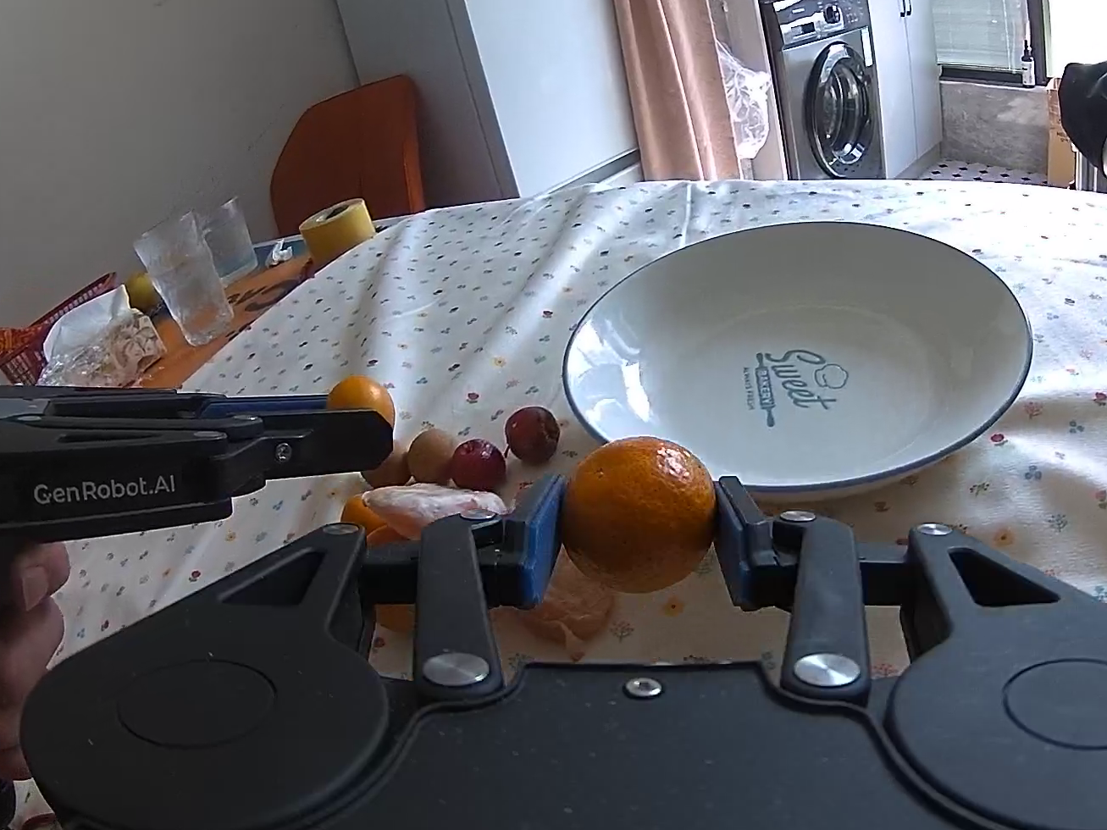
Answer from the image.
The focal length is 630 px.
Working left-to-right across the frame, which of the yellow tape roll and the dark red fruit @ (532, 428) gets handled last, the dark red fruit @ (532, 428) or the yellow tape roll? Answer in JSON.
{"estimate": "the dark red fruit"}
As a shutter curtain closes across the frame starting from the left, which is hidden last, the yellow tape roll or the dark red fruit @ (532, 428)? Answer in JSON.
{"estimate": "the dark red fruit"}
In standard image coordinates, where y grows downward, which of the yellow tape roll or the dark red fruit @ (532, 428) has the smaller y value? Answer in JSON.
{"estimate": "the yellow tape roll"}
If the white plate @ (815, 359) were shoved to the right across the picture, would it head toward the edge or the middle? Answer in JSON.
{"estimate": "the edge"}
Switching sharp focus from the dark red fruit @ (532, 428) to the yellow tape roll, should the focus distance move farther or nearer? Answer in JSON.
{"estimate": "farther"}
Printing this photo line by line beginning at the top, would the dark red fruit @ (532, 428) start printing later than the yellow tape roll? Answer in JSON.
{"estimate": "yes"}
